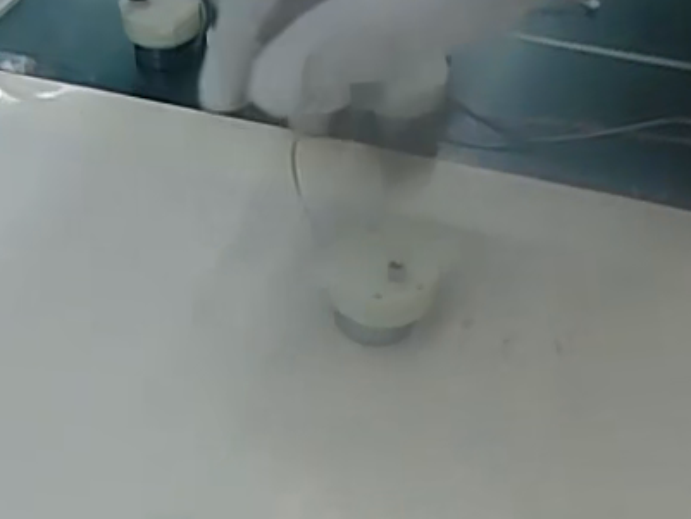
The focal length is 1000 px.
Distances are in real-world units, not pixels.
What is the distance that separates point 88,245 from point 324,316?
8.5 centimetres

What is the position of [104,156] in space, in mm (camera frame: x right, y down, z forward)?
(-89, -38, 360)

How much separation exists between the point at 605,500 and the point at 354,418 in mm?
69

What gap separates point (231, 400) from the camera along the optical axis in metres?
0.284

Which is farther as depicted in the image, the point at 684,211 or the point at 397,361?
the point at 684,211

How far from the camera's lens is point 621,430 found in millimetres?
281

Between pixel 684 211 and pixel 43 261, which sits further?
pixel 684 211

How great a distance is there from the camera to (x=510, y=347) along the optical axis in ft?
1.000

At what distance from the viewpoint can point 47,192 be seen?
13.55 inches

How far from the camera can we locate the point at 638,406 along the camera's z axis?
287 millimetres

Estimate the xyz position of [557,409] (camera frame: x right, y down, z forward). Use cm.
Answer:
(5.9, 4.2, 28.6)

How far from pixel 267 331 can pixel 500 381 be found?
7.0cm

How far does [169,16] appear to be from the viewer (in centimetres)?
39.5

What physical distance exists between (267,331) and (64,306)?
65mm

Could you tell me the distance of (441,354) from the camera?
0.996 ft

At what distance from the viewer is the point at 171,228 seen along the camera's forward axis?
332 millimetres

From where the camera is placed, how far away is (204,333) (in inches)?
11.88

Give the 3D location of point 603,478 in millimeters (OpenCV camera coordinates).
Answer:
(67, 58, 269)

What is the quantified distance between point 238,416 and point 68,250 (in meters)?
0.089

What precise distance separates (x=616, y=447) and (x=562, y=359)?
0.033 m
